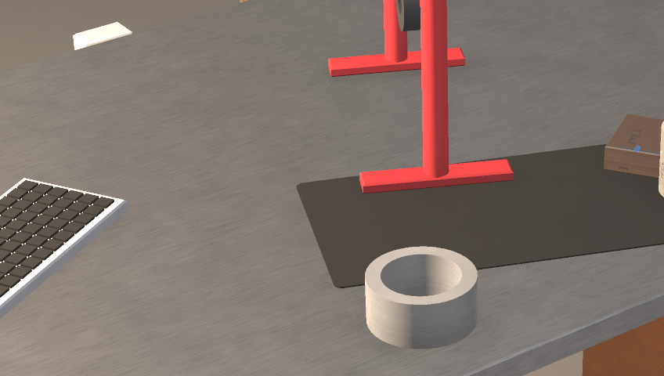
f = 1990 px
(1) What depth does the camera see pixel (154, 137) at? A rough figure will do.
Solution: 7 ft
(2) What depth does the camera see pixel (15, 220) at? A rough figure will do.
Solution: 7 ft
(3) What depth does the camera see pixel (434, 345) at? A rough figure will do.
Solution: 6 ft
(4) What depth does the camera see pixel (50, 187) at? A rough figure will do.
Solution: 7 ft
